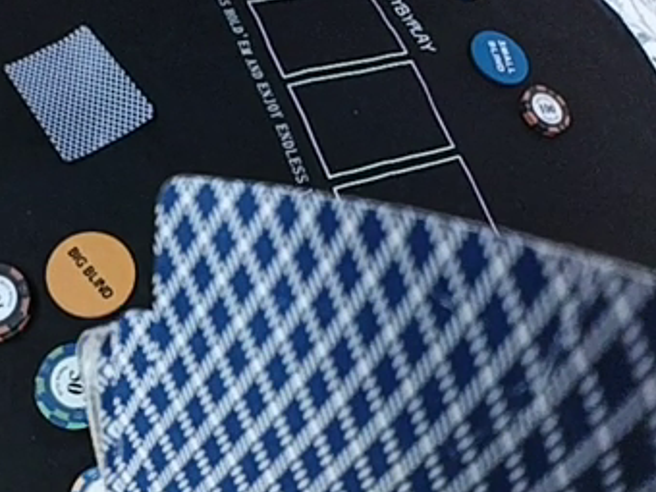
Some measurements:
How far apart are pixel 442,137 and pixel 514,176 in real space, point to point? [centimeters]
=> Just about 5.6 cm.
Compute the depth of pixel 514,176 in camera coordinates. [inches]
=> I'd say 17.1 in.
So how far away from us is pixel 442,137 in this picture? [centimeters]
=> I'd estimate 43.1 cm.
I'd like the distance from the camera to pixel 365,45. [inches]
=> Its depth is about 17.5 in.
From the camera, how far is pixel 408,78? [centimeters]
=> Approximately 44.3 cm.
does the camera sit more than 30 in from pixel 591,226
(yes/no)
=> no
